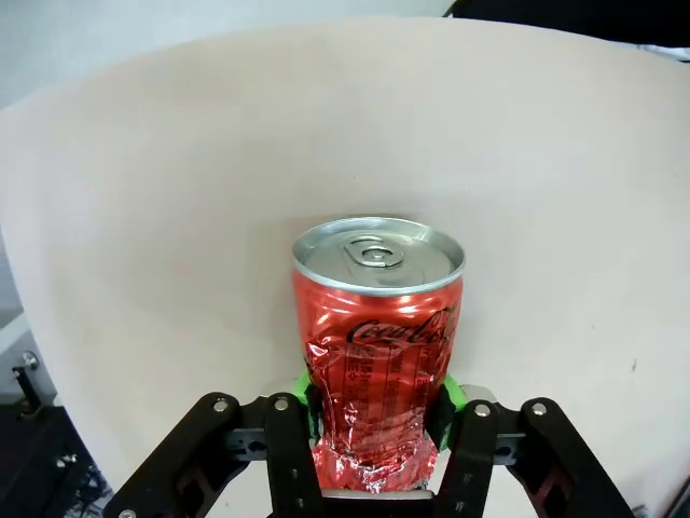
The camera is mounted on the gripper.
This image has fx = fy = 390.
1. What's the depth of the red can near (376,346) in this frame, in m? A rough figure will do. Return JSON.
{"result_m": 0.11}
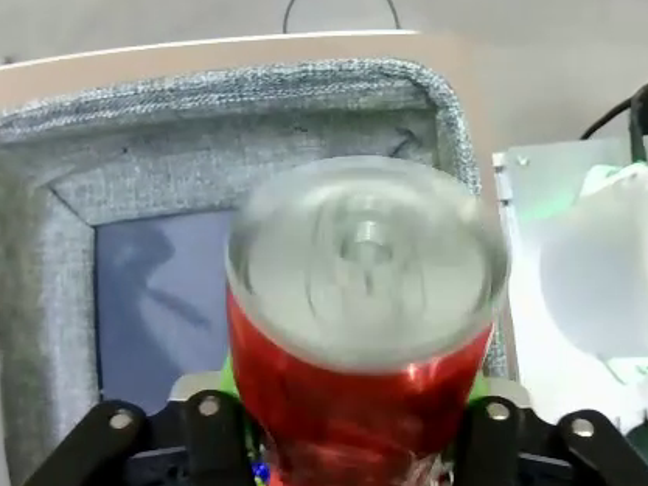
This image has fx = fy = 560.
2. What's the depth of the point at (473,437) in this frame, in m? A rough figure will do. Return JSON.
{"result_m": 0.10}
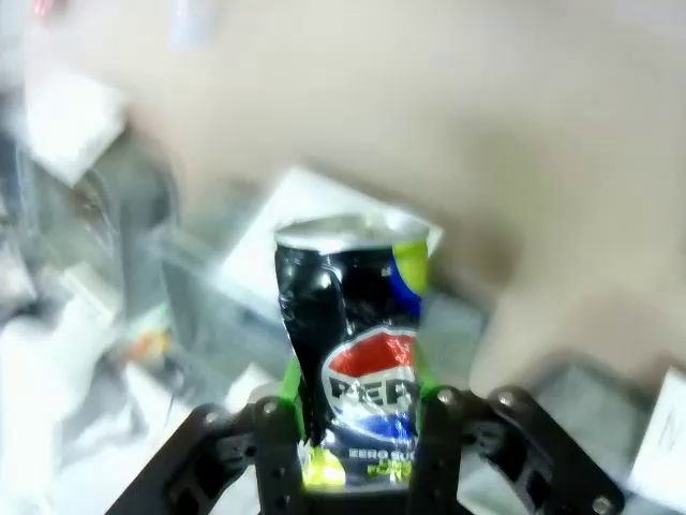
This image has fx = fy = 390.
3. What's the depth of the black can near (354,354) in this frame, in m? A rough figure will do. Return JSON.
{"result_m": 0.12}
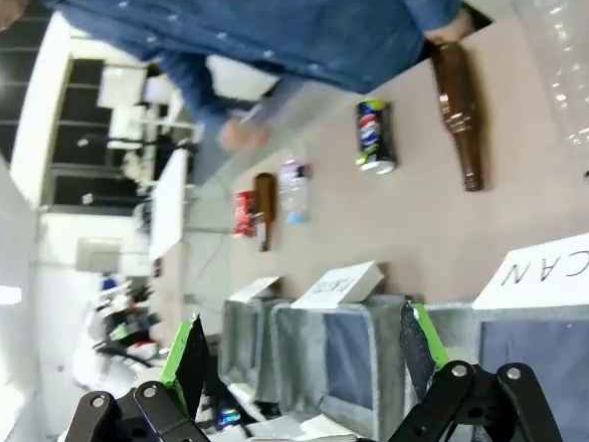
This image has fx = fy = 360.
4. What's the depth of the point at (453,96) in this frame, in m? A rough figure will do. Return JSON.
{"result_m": 0.40}
